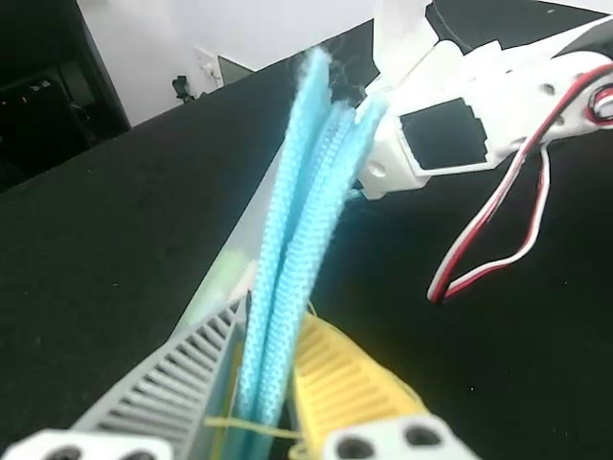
Camera-to-point at (435, 104) range in centimeters? Say it as you would aloud. -> sixteen centimetres
how far away is the point at (582, 163) from the camera in this shot
Report lengths in centimeters. Say it as you would aloud. -> thirty-four centimetres
The point at (153, 137) — depth in centimeters? Say it as you would aloud. -> forty-six centimetres
Please give distance of the point at (582, 163) from the point at (51, 330). Report lengths in centimeters. Say it as you would aloud. -> forty-one centimetres
Please verify whether the lens is less than 60 centimetres from the point at (164, 303). -> yes
Tell me the distance between the point at (435, 104) and the point at (440, 252). Report lengths in centimeters. Say it as you would aloud. -> sixteen centimetres
how far away is the point at (51, 330) from the camera in this shot
Report lengths in centimeters. Say it as you would aloud. -> thirty centimetres
Work out how far the point at (440, 252) is from the camera's viewpoint. Report lengths in centimeters. Say it as you would aloud. -> thirty centimetres
